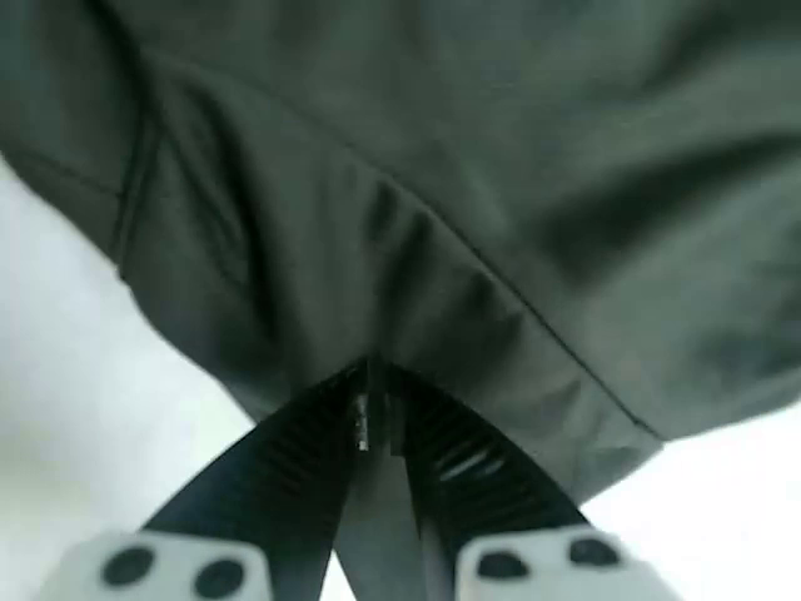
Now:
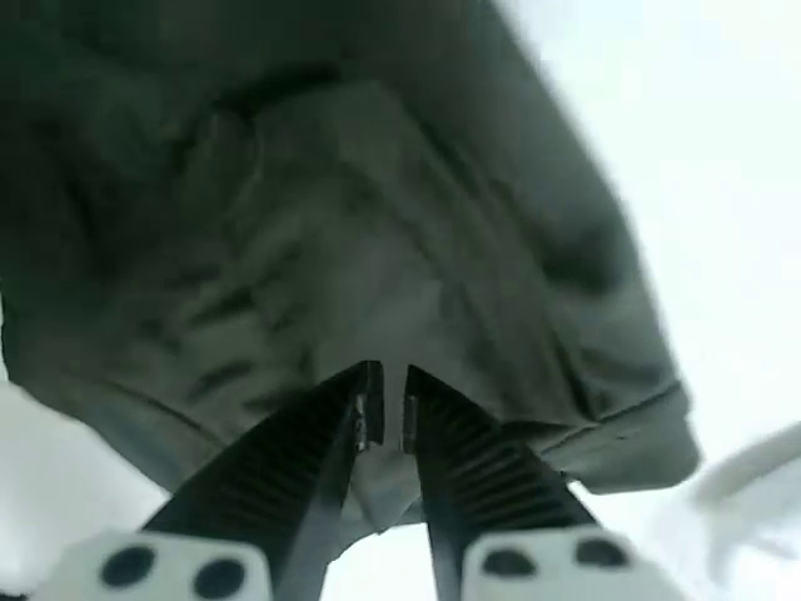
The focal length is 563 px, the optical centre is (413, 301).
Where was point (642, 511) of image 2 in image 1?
out of view
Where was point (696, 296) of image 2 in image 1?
out of view
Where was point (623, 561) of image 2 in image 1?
on the gripper
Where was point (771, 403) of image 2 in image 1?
out of view
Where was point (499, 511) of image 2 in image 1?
on the gripper
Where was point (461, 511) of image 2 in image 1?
on the gripper
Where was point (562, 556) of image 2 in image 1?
on the gripper
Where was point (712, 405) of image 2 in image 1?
out of view
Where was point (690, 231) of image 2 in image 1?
out of view
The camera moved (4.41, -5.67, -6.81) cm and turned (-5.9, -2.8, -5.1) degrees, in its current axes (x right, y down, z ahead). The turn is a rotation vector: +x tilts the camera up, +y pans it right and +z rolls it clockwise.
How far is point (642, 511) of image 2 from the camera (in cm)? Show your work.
Match in image 1: out of view, so can't triangulate
Estimated depth ≈ 20.5 cm
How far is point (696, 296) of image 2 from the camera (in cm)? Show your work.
Match in image 1: out of view, so can't triangulate
Estimated depth ≈ 17.3 cm
